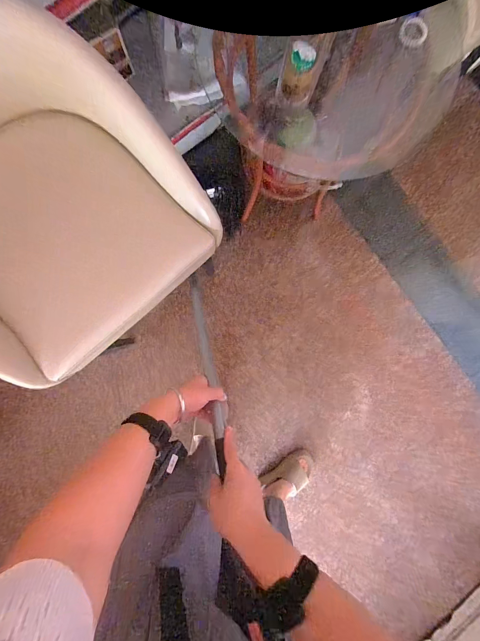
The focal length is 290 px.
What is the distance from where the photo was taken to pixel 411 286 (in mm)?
1178

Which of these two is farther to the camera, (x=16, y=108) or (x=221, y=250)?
(x=221, y=250)

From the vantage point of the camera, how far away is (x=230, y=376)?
3.596 ft

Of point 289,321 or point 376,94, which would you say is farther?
point 289,321

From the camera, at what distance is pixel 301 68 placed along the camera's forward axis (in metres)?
0.465

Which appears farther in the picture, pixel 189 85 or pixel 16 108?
pixel 189 85

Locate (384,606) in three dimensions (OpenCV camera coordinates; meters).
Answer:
(0.534, 1.054, 1.058)

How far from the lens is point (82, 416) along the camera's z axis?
3.550ft

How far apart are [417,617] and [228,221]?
1665 mm

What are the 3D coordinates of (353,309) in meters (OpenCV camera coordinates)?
(0.441, -0.044, 1.108)

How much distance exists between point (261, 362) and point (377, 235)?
2.251ft

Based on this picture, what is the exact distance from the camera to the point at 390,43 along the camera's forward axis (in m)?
0.664

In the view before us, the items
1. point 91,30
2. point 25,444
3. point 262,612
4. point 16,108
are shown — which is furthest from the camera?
point 25,444

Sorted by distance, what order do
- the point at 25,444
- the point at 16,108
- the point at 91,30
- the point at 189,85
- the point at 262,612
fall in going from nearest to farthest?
the point at 262,612 < the point at 16,108 < the point at 91,30 < the point at 189,85 < the point at 25,444

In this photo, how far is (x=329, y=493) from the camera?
110.6 cm

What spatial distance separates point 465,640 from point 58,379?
1.658m

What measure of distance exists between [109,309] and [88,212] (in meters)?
0.236

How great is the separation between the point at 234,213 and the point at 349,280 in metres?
0.508

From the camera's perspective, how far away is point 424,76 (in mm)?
676

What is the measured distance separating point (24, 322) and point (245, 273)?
2.337 feet

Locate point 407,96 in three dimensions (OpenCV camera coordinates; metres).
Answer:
(0.419, -0.560, 0.717)

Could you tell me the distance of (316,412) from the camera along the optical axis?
43.13 inches

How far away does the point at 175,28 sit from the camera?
86.3 centimetres
